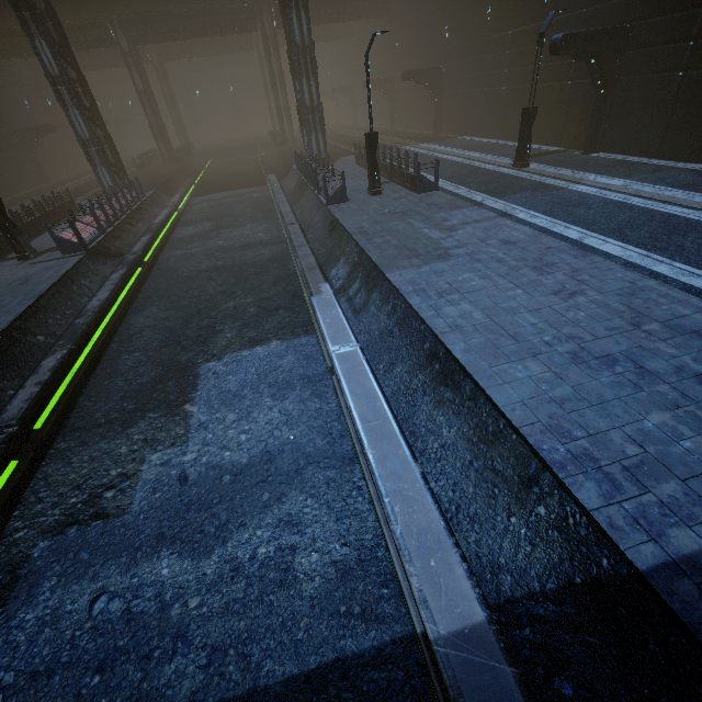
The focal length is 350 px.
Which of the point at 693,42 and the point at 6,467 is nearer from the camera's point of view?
the point at 6,467

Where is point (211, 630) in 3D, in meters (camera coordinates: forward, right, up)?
(4.24, -1.69, -3.37)

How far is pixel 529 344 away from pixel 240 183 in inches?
1179

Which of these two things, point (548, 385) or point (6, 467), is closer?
point (548, 385)

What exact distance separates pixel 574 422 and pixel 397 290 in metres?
4.88

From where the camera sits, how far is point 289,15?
20.1 meters

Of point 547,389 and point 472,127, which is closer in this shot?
point 547,389

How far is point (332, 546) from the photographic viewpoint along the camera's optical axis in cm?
486

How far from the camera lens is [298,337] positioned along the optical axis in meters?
9.28

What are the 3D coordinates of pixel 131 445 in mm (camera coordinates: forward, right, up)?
(6836, -4283, -1848)

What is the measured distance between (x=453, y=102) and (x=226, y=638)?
36.6 metres

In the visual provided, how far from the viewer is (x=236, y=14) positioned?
33.7 metres

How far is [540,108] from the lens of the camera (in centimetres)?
2133

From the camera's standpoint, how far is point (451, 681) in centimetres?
311

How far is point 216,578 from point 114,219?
19.2 metres

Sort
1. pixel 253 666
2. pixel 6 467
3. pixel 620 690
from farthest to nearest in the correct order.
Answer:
pixel 6 467
pixel 253 666
pixel 620 690

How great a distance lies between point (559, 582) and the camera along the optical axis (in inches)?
152

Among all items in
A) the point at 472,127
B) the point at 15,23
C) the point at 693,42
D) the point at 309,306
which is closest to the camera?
the point at 309,306

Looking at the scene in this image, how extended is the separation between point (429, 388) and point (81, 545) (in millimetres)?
6093

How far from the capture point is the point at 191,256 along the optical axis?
1572 cm

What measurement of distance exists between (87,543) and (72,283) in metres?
10.7

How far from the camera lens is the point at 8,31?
30.4 metres

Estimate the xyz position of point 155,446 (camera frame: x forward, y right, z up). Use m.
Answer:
(6.74, -3.76, -1.84)
